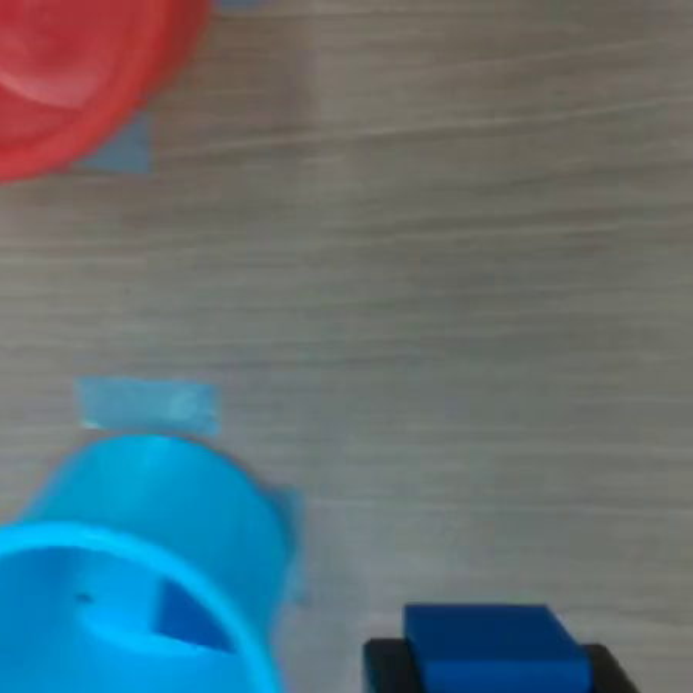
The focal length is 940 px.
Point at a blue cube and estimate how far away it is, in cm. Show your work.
Pixel: (504, 673)
Edges: (420, 674), (589, 674)
Apparent size = 589 - 420 = 169 px
True size ~ 2.5 cm
Depth = focal length * true size / apparent size = 940 * 2.5 / 169 = 13.9 cm
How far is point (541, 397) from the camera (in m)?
0.28
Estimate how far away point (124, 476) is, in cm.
26.8
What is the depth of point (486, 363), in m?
0.28
